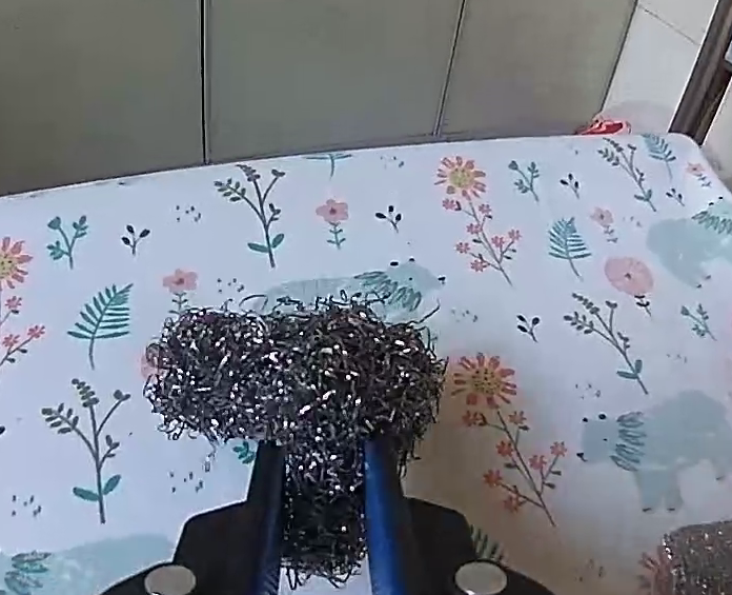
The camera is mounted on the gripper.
| range the spot at pixel [88, 380] to the spot at pixel [200, 50] (mm) | 740 |
| more distant of the spot at pixel [22, 144] / the spot at pixel [211, 444] | spot at pixel [22, 144] |
| deeper of the spot at pixel [301, 337] and the spot at pixel [200, 50] | spot at pixel [200, 50] |
| the spot at pixel [578, 344] distance from viewpoint (mm) | 215 |
